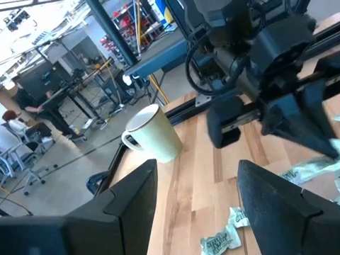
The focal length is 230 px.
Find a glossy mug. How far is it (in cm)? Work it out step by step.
Position in the image: (155, 133)
Edge pixels: (135, 113), (165, 162)
Size in pixels = √((165 - 135)² + (162 - 113)²) = 57 px
True size ≈ 13.7 cm
Depth = focal length · true size / size in pixels = 230 · 13.7 / 57 = 55.3 cm
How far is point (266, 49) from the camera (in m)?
0.221
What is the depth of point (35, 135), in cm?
397.5
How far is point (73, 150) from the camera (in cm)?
401.8
